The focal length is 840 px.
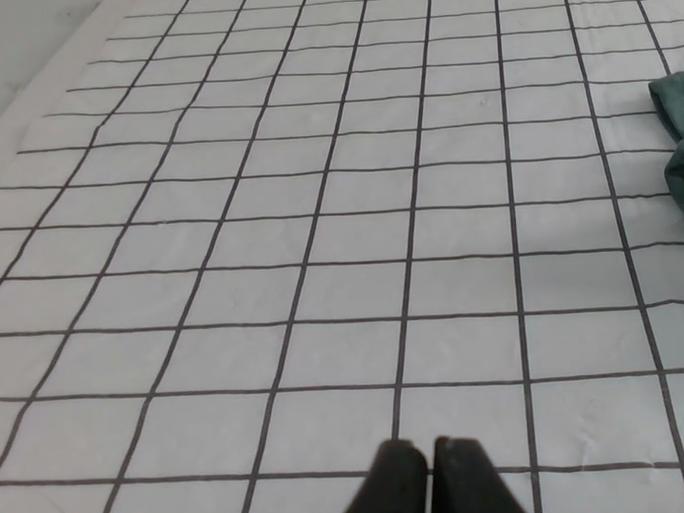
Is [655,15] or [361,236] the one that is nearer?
[361,236]

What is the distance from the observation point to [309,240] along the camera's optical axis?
397mm

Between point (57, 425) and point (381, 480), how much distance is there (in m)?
0.248

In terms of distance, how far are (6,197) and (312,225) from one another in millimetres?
165

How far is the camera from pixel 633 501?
0.264 m

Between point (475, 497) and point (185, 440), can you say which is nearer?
point (475, 497)

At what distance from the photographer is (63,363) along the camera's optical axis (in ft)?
1.138

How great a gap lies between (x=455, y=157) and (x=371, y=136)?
0.173 feet

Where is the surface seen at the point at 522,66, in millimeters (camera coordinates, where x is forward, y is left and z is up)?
(521, -112, 118)

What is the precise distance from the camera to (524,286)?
0.354 m

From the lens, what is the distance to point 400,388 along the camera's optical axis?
316 mm

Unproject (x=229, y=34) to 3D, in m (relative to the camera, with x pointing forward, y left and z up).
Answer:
(0.599, 0.077, 0.154)

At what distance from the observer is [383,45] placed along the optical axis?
56.5 centimetres

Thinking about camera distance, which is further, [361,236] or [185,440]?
[361,236]

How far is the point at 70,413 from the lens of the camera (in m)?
0.324

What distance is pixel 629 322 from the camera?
12.99 inches

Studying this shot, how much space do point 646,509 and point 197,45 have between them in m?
0.443

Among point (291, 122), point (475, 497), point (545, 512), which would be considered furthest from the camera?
point (291, 122)

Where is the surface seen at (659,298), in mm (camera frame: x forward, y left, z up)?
(339, -131, -17)

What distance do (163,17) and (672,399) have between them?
47.6 centimetres

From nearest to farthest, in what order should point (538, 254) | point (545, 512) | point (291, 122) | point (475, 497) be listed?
point (475, 497), point (545, 512), point (538, 254), point (291, 122)

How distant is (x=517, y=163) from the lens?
432 mm

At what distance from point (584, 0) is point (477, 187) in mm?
255
